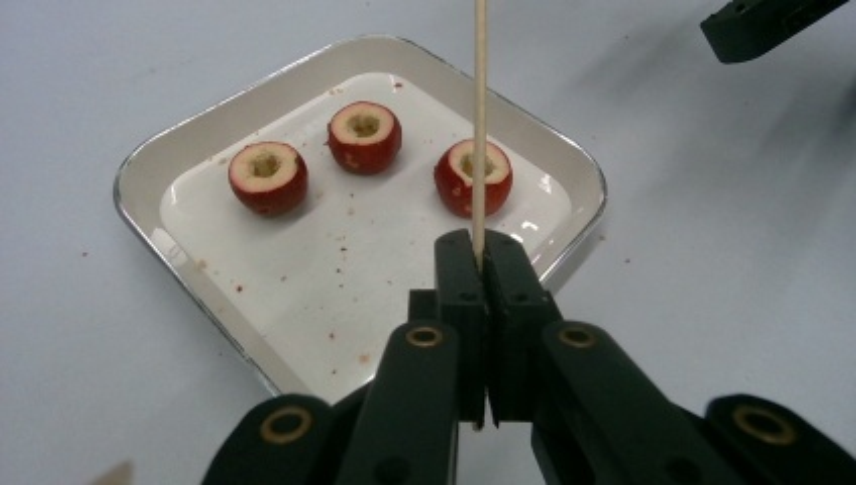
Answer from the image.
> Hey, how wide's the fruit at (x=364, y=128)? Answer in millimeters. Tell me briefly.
Probably around 29 mm.
